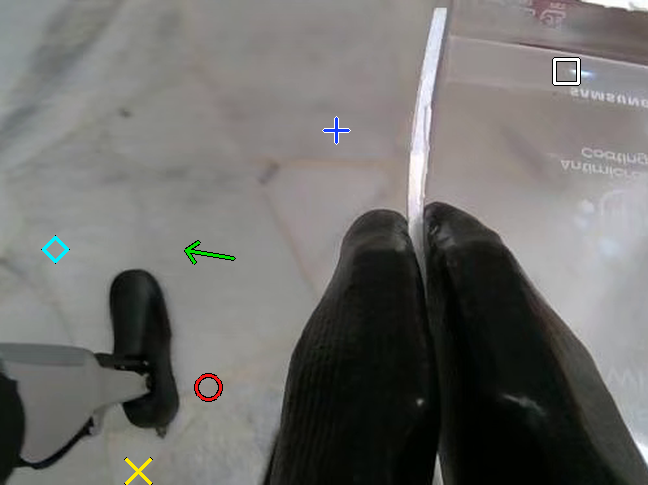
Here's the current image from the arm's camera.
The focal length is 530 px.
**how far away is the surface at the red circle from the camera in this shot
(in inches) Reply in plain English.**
The camera is separated from the surface at the red circle by 27.5 in.

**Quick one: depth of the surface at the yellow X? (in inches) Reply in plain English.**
The z-distance from the camera to the surface at the yellow X is 27.3 in.

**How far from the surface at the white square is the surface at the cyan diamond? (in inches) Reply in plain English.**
The straight-line distance between the surface at the cyan diamond and the surface at the white square is 29.0 in.

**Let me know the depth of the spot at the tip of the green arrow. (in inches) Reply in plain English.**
Measured from the camera, the spot at the tip of the green arrow is 28.1 in away.

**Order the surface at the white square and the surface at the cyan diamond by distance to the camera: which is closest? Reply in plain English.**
Comparing the surface at the white square with the surface at the cyan diamond, the nearer to the camera is the surface at the white square.

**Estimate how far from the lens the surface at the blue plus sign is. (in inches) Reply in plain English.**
The range from the camera to the surface at the blue plus sign is 28.2 in.

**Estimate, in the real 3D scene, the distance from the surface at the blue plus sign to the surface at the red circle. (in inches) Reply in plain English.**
As the crow flies, the surface at the blue plus sign to the surface at the red circle is 15.0 in.

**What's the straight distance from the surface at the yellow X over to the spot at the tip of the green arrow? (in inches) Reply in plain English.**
The surface at the yellow X and the spot at the tip of the green arrow sit about 11.2 in from each other.

